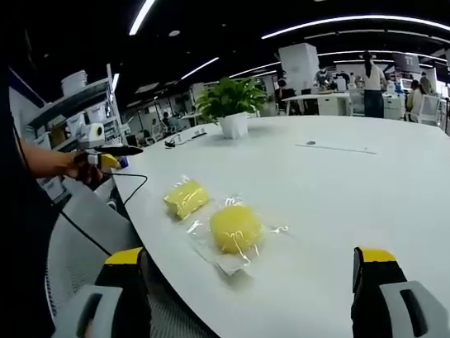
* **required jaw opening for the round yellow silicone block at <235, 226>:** 7.0cm
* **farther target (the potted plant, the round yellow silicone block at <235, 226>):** the potted plant
